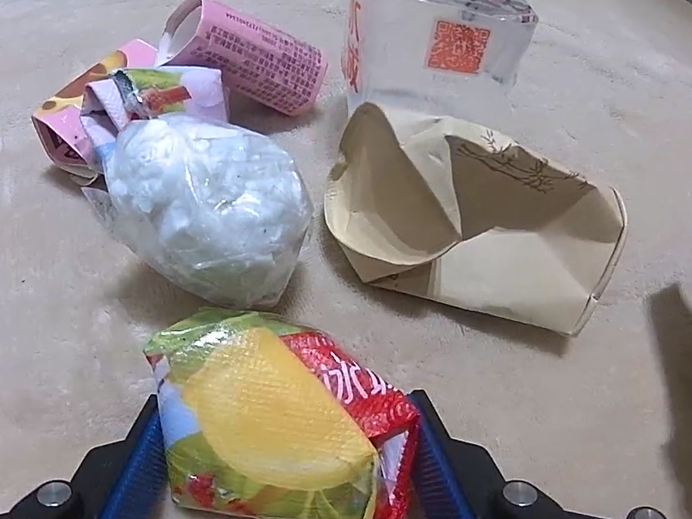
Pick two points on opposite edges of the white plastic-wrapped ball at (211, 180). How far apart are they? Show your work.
Actual span ≈ 3.9 cm
Edge pixels: (176, 282), (232, 124)
Apparent span = sqrt((232 - 176)^2 + (282 - 124)^2) = 168 px
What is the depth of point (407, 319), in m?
0.14
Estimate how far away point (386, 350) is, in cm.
13.4
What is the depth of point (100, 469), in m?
0.08
